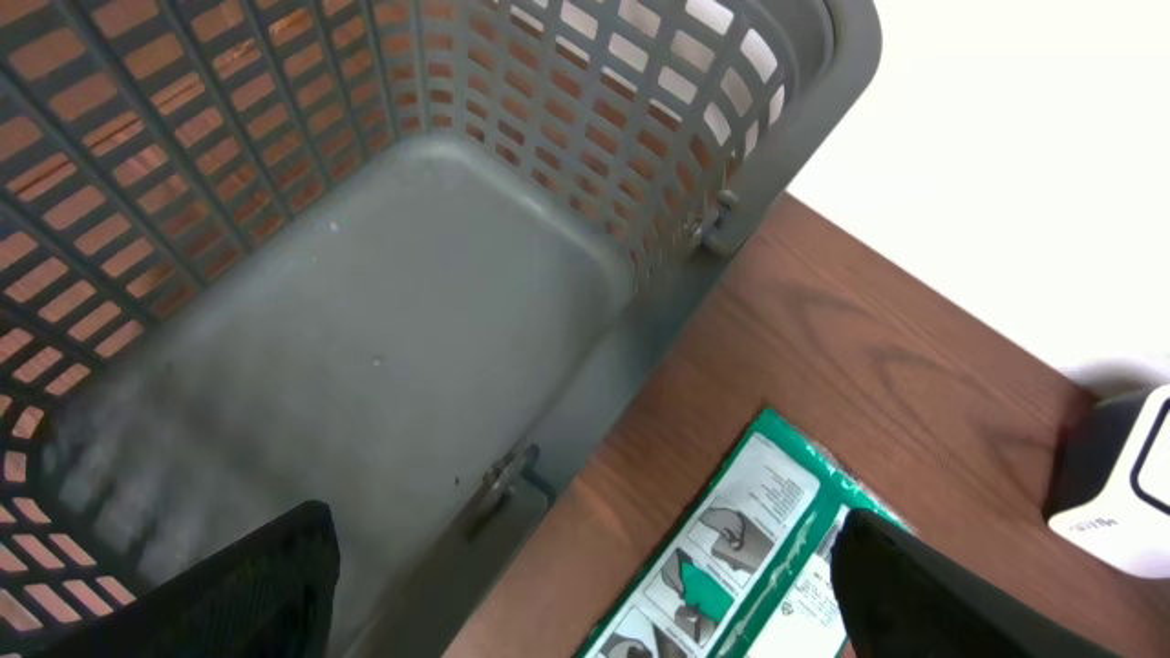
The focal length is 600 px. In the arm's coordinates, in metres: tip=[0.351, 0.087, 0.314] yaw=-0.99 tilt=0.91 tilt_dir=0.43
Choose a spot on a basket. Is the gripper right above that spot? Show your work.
Basket: at (421, 275)
Going straight down, the gripper lands at: (495, 593)
Error right in the picture ≈ -0.073 m
Error up in the picture ≈ 0.225 m
Picture right, in the arm's axes = (cos(yaw), sin(yaw)) = (cos(-0.99), sin(-0.99)) = (0.549, -0.836)
Picture up, in the arm's axes = (-sin(yaw), cos(yaw)) = (0.836, 0.549)
Move = error right · picture right + error up · picture up = -0.073 · (0.549, -0.836) + 0.225 · (0.836, 0.549) = (0.148, 0.185) m
New position = tip + move = (0.351, 0.087) + (0.148, 0.185) = (0.499, 0.272) m
Length of the move = √(0.148² + 0.185²) = 0.237 m
Lined up (within 0.02 m)? 0.237 ≥ 0.02, so no
